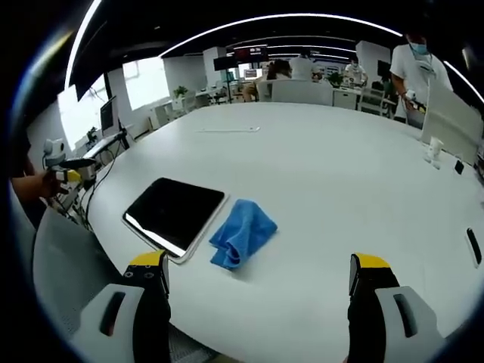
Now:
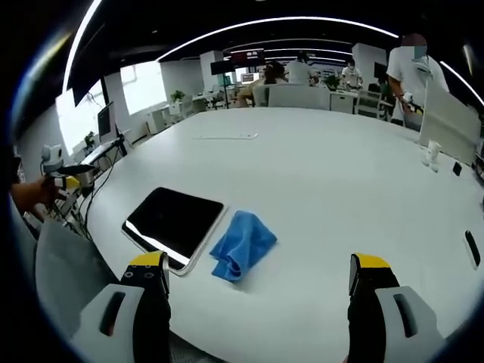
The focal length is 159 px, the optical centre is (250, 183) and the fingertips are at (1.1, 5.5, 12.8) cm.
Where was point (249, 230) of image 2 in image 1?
[249, 218]
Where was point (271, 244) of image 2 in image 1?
[271, 233]
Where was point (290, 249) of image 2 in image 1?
[290, 240]
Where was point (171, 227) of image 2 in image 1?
[171, 216]
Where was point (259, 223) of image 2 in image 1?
[260, 211]
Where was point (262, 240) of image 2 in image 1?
[261, 228]
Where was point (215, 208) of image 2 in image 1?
[216, 197]
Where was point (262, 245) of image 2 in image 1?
[262, 233]
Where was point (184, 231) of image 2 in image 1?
[184, 221]
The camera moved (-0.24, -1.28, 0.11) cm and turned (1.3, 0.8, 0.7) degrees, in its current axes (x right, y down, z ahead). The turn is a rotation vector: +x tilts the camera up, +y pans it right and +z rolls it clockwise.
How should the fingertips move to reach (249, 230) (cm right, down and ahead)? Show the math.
Same point in image 1: (249, 218)
Lens distortion: small
Corrected for the turn = (249, 218) rotated by (-1.3, -0.8, -0.7) degrees = (247, 222)
Shift in y = 222 - 230 = -8 px, too small to triangulate
Depth: about 22.5 cm
Right of the camera: about -0.2 cm
Down from the camera: about 6.8 cm
From the fingertips = (right, down, depth) - fingertips = (-0.2, 6.8, 22.5) - (1.1, 5.5, 12.8) = (-1.3, 1.3, 9.7) cm
Would closing now pinch that exact spot? no
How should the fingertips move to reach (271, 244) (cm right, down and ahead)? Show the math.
Same point in image 1: (271, 233)
Lens distortion: small
Corrected for the turn = (271, 233) rotated by (-1.3, -0.8, -0.7) degrees = (270, 237)
Shift in y = 237 - 244 = -7 px, too small to triangulate
Depth: about 22.8 cm
Right of the camera: about 3.2 cm
Down from the camera: about 9.2 cm
From the fingertips = (right, down, depth) - fingertips = (3.2, 9.2, 22.8) - (1.1, 5.5, 12.8) = (2.1, 3.7, 10.0) cm
Would closing now pinch that exact spot? no
